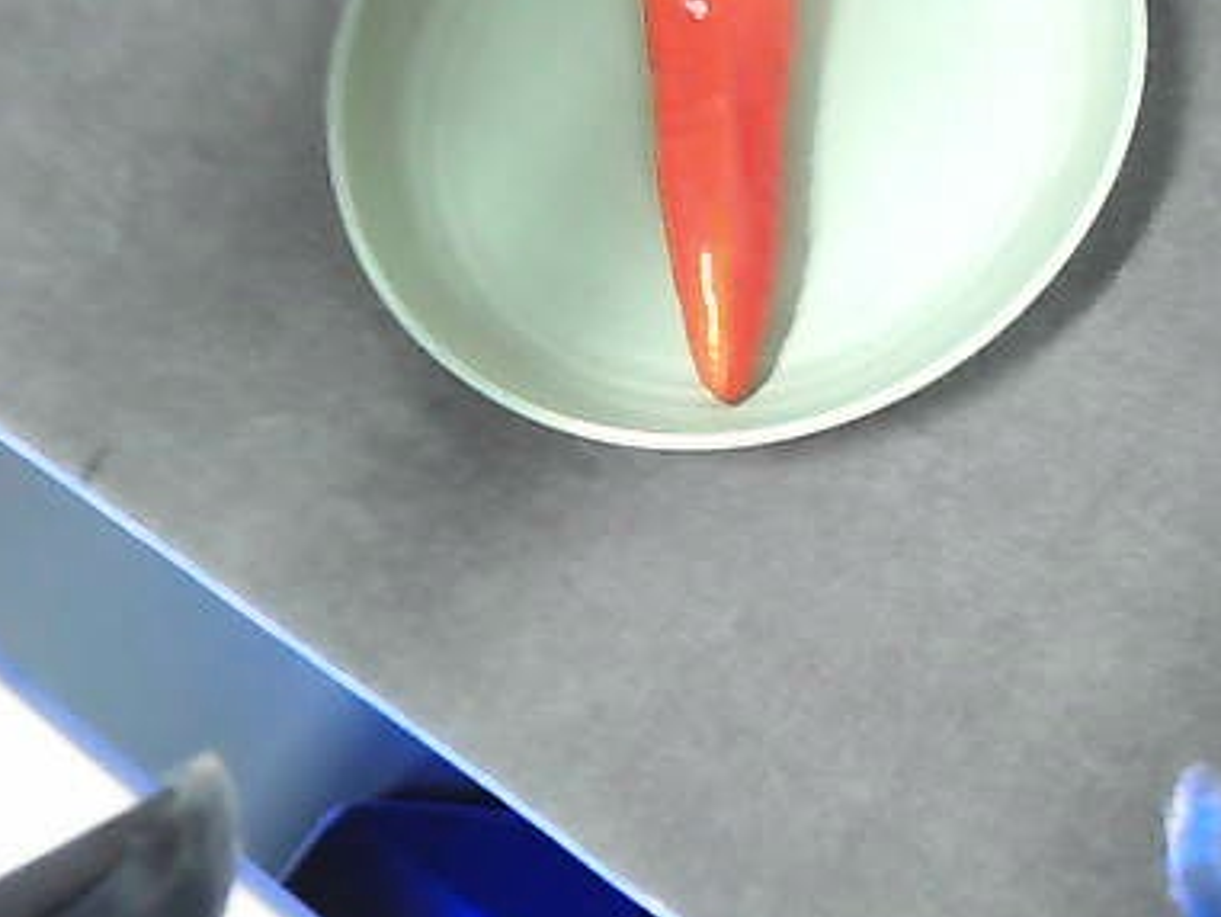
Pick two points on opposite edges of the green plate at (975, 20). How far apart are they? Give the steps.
Physical size ≈ 19.6 cm
Edge pixels: (331, 117), (1139, 99)
Apparent size = √((1139 - 331)² + (117 - 99)²) = 808 px
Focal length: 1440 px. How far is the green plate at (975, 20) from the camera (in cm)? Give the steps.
Distance = focal length × physical size / apparent size = 1440 × 19.6 / 808 = 34.9 cm
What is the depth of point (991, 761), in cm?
31.9
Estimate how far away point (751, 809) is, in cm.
32.6
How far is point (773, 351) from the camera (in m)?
0.352
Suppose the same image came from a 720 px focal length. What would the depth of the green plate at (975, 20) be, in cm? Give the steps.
Distance = focal length × physical size / apparent size = 720 × 19.6 / 808 = 17.5 cm
